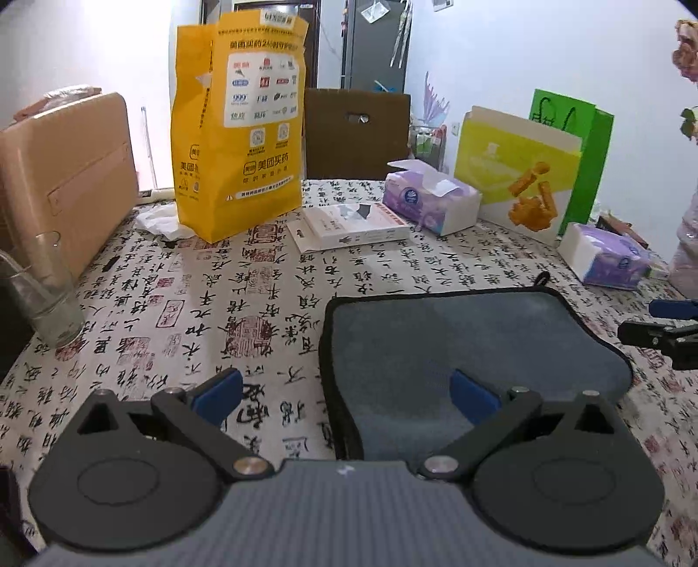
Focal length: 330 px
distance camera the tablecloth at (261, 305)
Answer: 33.3 centimeters
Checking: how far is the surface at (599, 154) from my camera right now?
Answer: 44.4 centimeters
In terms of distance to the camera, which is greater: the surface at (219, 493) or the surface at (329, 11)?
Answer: the surface at (329, 11)
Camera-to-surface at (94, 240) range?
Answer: 36.6 centimeters
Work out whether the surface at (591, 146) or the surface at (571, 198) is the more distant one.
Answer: the surface at (571, 198)
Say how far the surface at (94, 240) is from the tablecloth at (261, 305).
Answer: 29.5 centimeters
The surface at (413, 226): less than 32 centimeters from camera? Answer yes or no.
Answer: no
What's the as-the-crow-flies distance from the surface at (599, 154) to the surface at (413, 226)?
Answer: 41.4 centimeters
